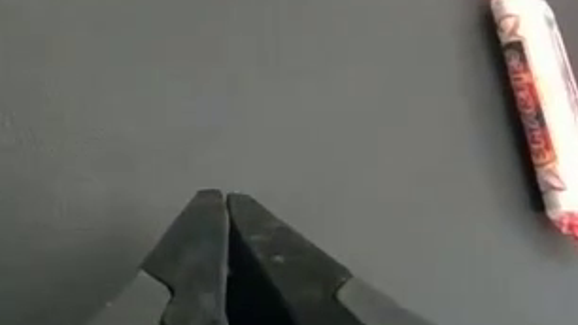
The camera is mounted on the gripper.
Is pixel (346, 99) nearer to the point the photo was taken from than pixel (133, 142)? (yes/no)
no
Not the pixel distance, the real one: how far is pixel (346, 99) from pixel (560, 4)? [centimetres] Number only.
8.9
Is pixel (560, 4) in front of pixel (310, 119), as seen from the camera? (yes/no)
no
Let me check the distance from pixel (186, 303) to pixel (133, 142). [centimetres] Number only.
7.6
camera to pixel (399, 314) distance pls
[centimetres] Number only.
6.8
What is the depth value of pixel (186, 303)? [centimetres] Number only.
6.5
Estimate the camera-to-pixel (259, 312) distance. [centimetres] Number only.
7.8
